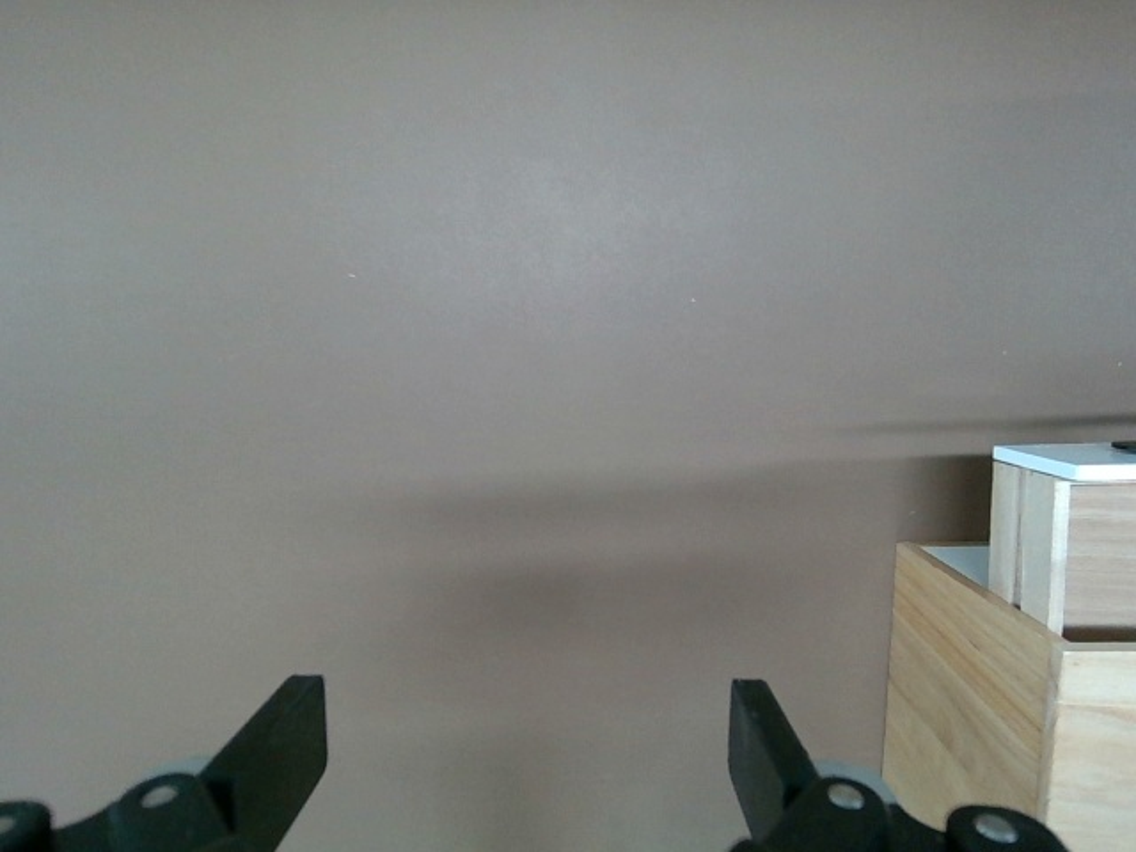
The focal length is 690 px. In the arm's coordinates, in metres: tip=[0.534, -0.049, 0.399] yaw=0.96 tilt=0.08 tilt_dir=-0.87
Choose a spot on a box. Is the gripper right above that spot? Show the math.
Box: at (1012, 714)
Spot straight below the gripper: (572, 426)
Gap right in the image ≈ 0.275 m
Gap up in the image ≈ -0.159 m
Image right, in the arm's axes = (cos(yaw), sin(yaw)) = (cos(0.96), sin(0.96)) = (0.574, 0.819)
Image up, in the arm's axes = (-sin(yaw), cos(yaw)) = (-0.819, 0.574)
Move = gap right × image right + gap up × image up = 0.275 × (0.574, 0.819) + (-0.159) × (-0.819, 0.574) = (0.288, 0.134) m
Target = tip + move = (0.534, -0.049) + (0.288, 0.134) = (0.822, 0.085) m
Distance to move = √(0.288² + 0.134²) = 0.318 m
Lined up (within 0.02 m)? 0.318 ≥ 0.02, so no
